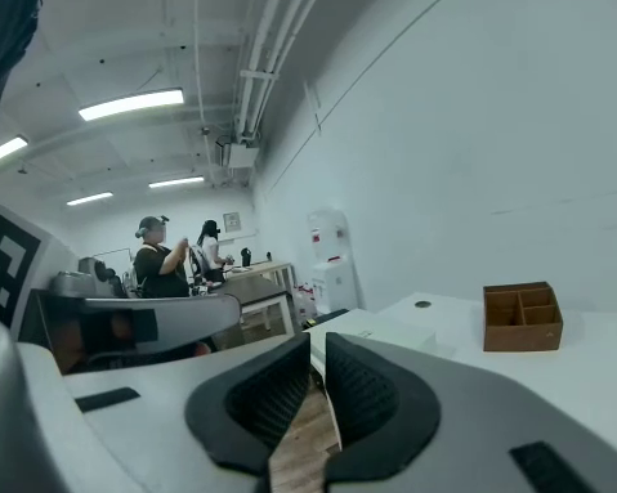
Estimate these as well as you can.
(1) At what distance from the camera does the folder at pixel column 397, row 334 appear?
Solution: Approx. 47.6cm.
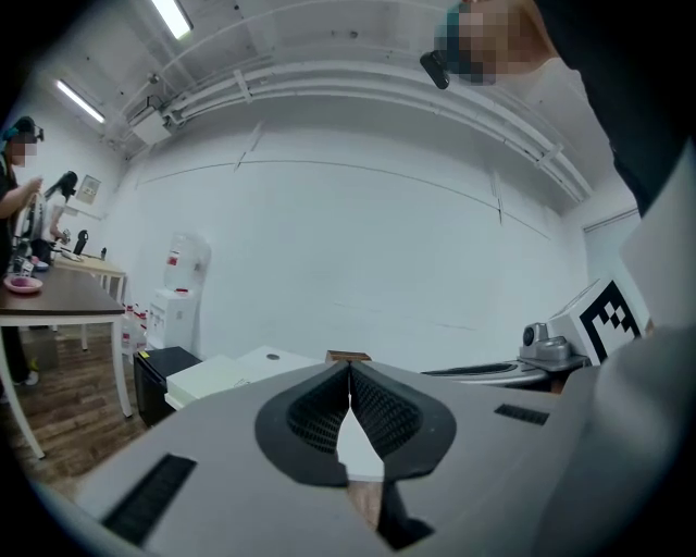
(2) At what distance from the camera does the folder at pixel column 211, row 376 appear?
Solution: Approx. 34.0cm.
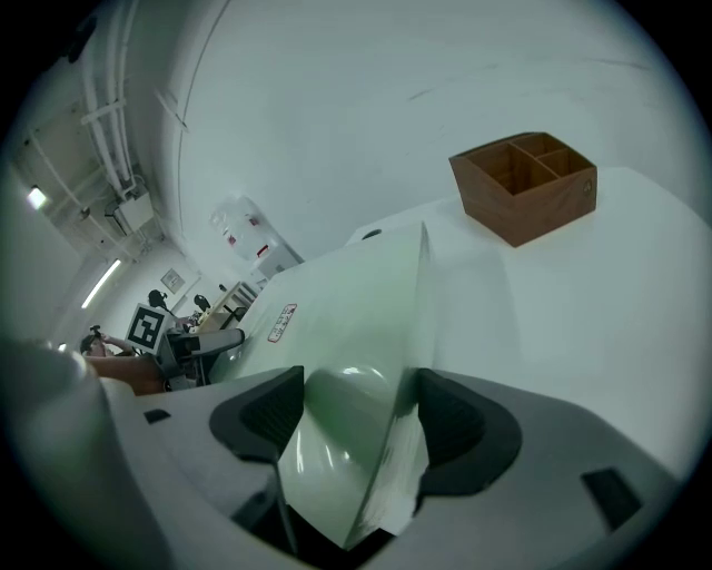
(3) At what distance from the camera does the point at column 500, row 207 appear?
Solution: Approx. 17.6cm.
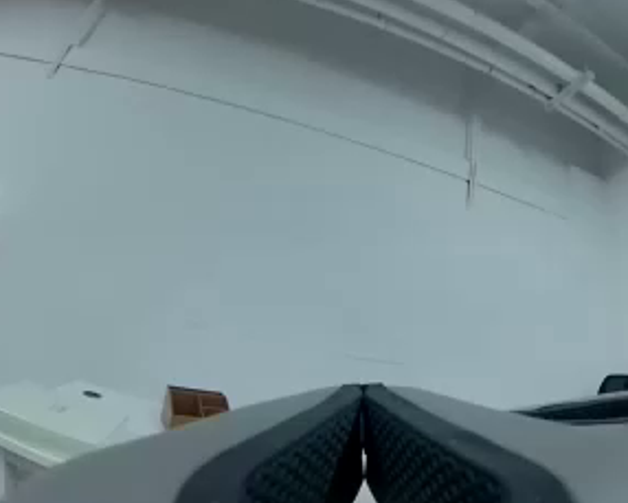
(4) At what distance from the camera does the point at column 126, row 284 appear?
Solution: Approx. 140.9cm.
